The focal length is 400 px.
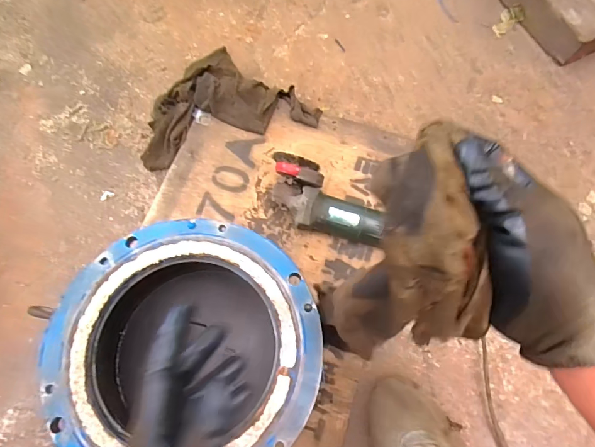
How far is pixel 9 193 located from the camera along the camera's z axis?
2.535 feet

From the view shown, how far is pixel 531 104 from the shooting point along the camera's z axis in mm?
871

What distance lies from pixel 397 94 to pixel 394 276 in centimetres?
70.8

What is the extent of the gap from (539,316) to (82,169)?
82.1cm

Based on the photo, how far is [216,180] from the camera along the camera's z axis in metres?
0.763

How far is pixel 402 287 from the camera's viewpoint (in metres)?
0.260

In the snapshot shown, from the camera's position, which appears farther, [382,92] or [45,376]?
[382,92]

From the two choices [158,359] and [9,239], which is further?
[9,239]

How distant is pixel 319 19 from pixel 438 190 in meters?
0.839

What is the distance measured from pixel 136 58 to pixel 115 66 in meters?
0.050

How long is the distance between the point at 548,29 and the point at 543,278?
91.2cm

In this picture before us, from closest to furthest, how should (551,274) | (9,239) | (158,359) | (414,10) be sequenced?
1. (551,274)
2. (158,359)
3. (9,239)
4. (414,10)

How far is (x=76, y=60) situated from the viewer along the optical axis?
2.919 feet

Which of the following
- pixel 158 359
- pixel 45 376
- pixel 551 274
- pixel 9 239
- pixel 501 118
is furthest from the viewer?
pixel 501 118

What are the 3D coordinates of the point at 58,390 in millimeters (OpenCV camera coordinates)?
(-302, 211, 499)

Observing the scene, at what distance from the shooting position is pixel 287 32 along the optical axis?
92.1cm

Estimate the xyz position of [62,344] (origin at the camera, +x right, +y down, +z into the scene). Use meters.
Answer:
(-0.306, 0.158, 0.514)

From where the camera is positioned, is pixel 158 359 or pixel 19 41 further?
pixel 19 41

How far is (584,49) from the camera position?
2.843ft

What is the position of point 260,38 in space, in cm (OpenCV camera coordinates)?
(-8.7, -42.9, 91.8)

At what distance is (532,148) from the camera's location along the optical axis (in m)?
0.825

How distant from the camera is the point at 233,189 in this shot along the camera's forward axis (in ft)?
2.491

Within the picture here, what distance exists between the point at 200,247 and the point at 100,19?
0.715 metres
